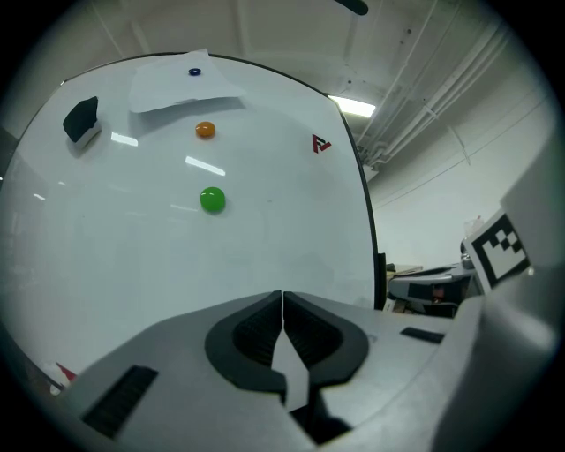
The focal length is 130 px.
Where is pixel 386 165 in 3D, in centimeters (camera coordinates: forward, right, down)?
(268.8, 261.0, -151.8)

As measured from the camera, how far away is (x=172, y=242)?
0.417ft

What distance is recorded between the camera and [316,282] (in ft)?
0.648

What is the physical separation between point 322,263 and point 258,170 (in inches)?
7.06

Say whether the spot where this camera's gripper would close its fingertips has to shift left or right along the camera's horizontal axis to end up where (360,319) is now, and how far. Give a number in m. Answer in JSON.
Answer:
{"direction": "right", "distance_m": 0.036}

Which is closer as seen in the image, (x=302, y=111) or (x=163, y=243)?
(x=163, y=243)

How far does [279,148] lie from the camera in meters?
0.219

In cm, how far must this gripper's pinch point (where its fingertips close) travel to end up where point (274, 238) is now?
8.3

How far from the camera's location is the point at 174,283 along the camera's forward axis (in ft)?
0.390

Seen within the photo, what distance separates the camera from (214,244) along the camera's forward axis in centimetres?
14.8

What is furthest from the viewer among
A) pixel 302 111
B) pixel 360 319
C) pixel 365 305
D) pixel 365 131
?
pixel 365 131

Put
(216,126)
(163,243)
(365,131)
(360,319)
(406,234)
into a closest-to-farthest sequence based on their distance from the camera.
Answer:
(360,319)
(163,243)
(216,126)
(365,131)
(406,234)

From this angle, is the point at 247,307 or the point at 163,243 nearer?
the point at 247,307

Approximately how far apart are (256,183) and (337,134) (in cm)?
31.3

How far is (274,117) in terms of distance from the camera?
0.232 m

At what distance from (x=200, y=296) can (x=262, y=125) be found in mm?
288

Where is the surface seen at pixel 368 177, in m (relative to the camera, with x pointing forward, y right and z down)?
(3.007, 2.242, -1.272)

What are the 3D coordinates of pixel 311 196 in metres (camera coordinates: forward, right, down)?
(0.227, 0.050, -0.051)

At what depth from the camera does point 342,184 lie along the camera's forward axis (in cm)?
27.4

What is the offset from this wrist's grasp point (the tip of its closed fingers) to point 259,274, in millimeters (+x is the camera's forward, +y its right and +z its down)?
(54, -37, 9)

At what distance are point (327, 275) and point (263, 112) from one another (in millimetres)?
337

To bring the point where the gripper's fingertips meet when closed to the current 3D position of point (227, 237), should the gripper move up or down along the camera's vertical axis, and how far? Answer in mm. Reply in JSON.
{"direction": "up", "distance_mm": 39}

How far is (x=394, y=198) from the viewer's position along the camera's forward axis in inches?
100.00

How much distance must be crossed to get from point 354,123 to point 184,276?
3275 mm

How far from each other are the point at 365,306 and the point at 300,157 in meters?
0.342

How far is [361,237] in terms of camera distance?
26.8cm

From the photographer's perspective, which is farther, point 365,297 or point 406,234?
point 406,234
